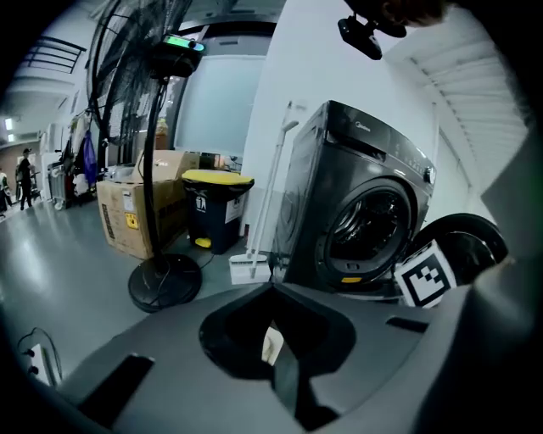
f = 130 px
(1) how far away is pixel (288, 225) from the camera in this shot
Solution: Pixel (288, 225) sits about 51.4 cm away.
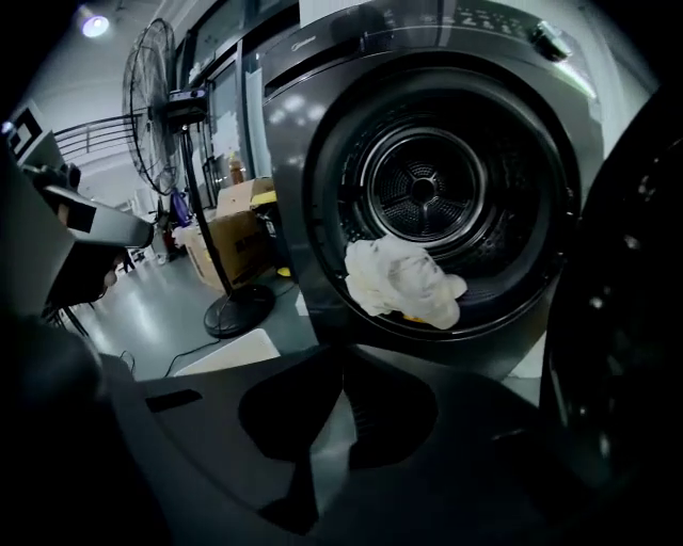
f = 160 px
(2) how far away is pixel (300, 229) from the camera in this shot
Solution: Pixel (300, 229) sits about 29.6 cm away.
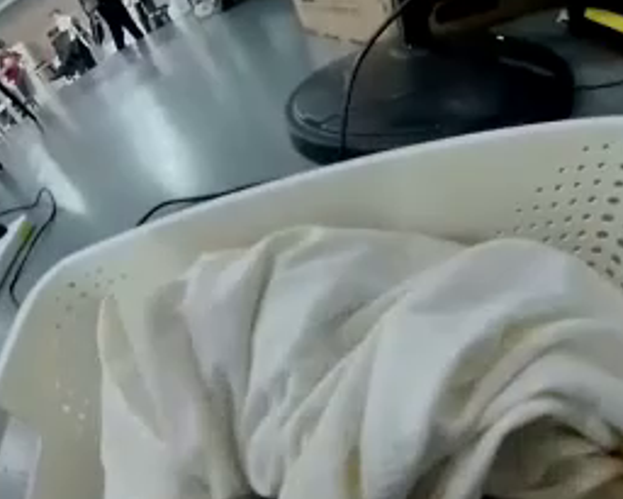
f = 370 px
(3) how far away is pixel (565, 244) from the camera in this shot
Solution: Pixel (565, 244) sits about 17.0 cm away.
